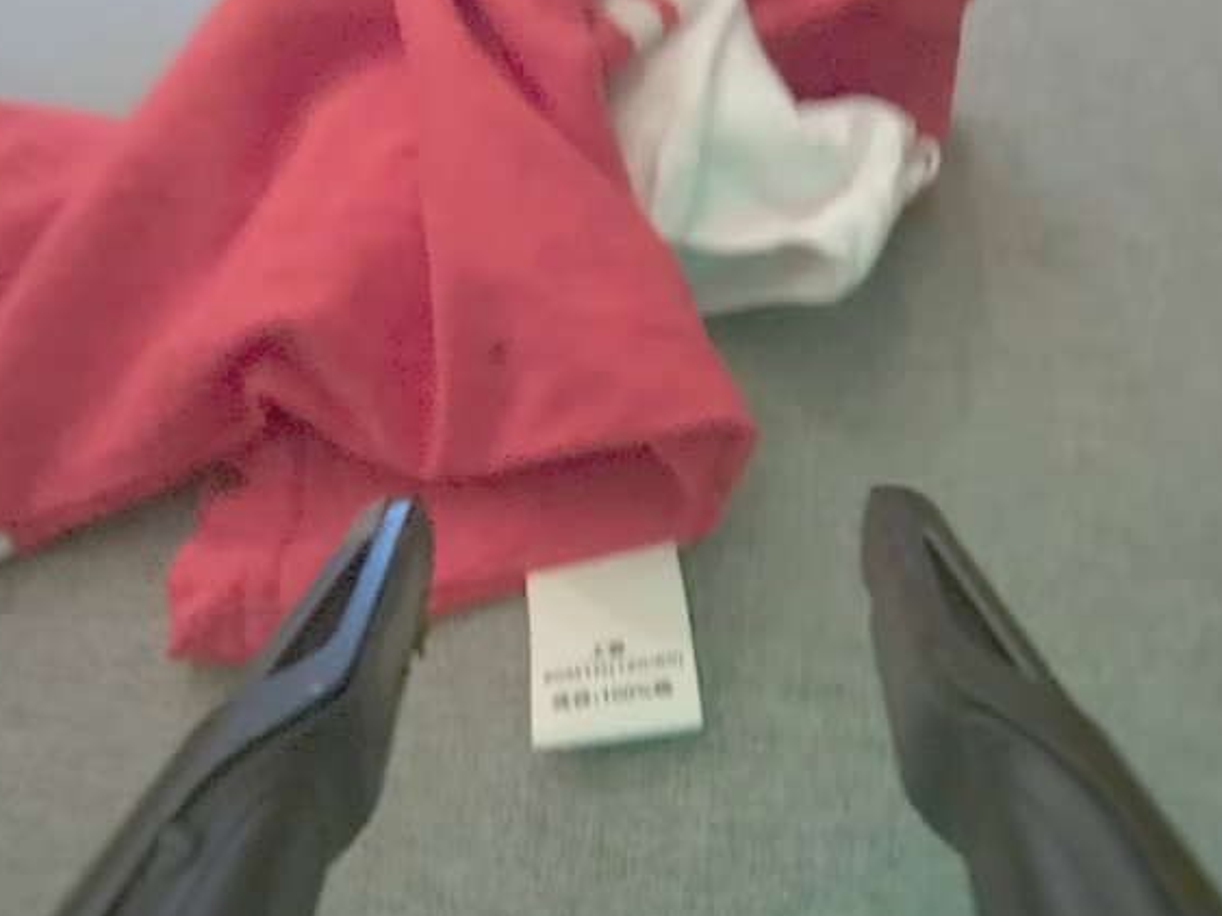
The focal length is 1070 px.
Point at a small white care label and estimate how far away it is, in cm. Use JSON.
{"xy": [613, 632], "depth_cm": 17.3}
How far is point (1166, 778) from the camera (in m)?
0.15
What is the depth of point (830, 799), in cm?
15.6
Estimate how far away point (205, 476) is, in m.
0.21
